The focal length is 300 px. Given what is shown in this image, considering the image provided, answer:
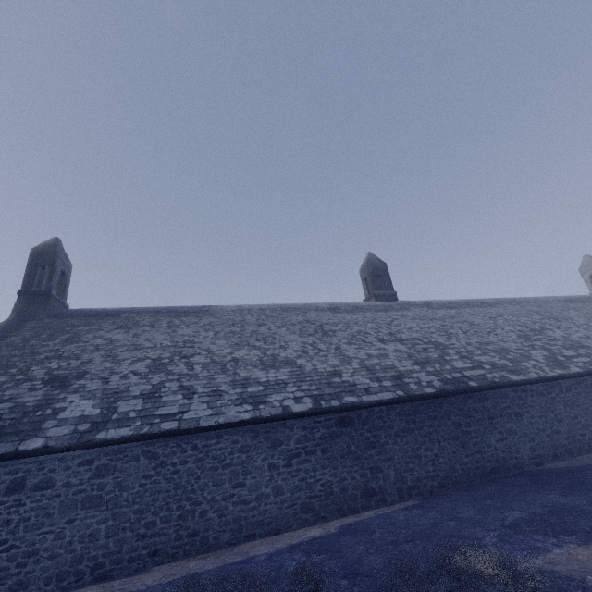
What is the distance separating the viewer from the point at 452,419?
10344 mm

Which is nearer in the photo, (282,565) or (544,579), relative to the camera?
(544,579)

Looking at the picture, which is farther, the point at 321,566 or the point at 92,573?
the point at 92,573

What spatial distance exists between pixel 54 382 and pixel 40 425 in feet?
6.44

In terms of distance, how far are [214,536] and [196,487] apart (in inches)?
47.6

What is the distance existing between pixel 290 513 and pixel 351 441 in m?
2.59

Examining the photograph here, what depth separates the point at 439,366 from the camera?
12.1 metres

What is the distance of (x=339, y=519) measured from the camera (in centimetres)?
816

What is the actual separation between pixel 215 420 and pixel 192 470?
130cm

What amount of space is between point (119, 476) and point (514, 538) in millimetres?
8738

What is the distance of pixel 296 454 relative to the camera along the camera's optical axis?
8586 mm

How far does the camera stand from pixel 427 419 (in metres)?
10.1

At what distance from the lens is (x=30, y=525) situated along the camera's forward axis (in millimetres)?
6594

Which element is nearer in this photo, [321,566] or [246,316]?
[321,566]

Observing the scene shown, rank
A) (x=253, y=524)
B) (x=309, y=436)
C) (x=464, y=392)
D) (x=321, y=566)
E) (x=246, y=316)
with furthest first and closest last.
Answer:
(x=246, y=316)
(x=464, y=392)
(x=309, y=436)
(x=253, y=524)
(x=321, y=566)

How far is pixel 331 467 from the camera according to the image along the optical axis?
8.69 m

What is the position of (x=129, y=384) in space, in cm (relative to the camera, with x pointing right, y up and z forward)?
(-533, -284, 951)

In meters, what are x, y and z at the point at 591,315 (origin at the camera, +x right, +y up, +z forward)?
(20.12, -1.35, 20.16)

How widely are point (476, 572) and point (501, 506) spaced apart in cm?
442

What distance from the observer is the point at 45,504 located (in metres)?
6.80

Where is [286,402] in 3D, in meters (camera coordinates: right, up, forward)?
(-0.30, -3.35, 9.27)

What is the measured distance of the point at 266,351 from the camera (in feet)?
39.7

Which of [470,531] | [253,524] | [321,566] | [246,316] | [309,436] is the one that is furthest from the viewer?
[246,316]
